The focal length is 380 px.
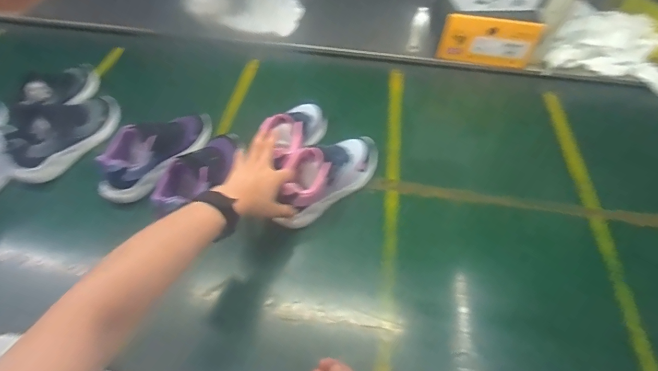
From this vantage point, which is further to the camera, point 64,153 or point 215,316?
point 64,153

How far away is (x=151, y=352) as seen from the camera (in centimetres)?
56.7

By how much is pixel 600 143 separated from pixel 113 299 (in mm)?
1007

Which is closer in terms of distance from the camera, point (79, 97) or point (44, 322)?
point (44, 322)

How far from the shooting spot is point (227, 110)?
0.813 m

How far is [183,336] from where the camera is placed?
59.5 centimetres

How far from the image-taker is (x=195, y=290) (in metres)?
0.595

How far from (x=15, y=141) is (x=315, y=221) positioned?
1.743 feet

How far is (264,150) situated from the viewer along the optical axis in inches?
22.41

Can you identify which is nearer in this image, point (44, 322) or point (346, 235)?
point (44, 322)

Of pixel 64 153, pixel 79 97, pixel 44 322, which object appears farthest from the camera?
pixel 79 97

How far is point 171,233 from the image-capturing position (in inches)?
15.21

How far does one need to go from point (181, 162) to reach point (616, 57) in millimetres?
967

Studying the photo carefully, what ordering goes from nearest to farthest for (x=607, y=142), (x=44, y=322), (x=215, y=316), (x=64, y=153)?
1. (x=44, y=322)
2. (x=215, y=316)
3. (x=64, y=153)
4. (x=607, y=142)

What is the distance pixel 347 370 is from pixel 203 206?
0.237 metres

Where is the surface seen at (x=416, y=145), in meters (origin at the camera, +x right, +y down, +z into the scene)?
(0.252, -0.116, 1.099)

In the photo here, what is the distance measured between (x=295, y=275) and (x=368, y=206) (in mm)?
169

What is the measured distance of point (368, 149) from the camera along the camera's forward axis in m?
0.690

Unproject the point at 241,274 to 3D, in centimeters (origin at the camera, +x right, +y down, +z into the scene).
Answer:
(-14.5, 14.6, 62.3)

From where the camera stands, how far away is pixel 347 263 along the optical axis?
624 millimetres

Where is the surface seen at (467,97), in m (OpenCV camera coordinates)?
(0.365, -0.230, 1.009)

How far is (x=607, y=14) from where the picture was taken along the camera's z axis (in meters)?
0.963

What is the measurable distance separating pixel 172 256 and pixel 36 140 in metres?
0.453
